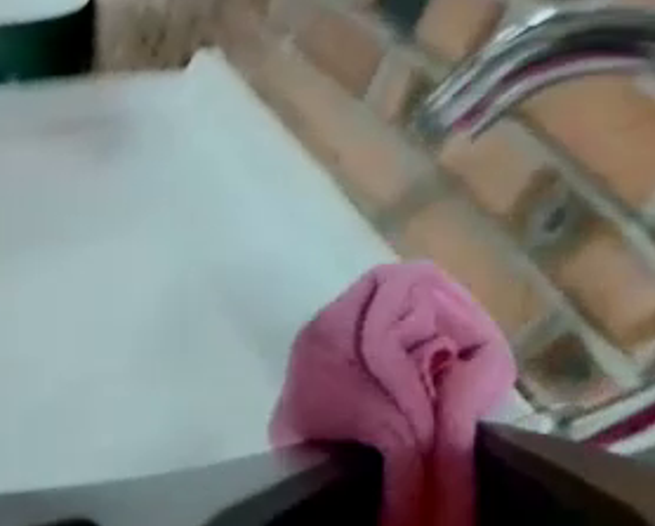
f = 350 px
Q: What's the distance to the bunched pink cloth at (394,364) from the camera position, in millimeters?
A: 97
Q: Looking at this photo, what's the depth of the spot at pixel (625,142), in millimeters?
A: 122
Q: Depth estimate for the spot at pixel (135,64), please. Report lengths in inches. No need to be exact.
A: 30
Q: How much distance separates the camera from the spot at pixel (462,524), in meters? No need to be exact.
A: 0.08
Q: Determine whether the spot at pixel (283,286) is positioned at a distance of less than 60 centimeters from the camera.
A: yes
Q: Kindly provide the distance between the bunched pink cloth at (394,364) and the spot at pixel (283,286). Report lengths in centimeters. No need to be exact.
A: 18
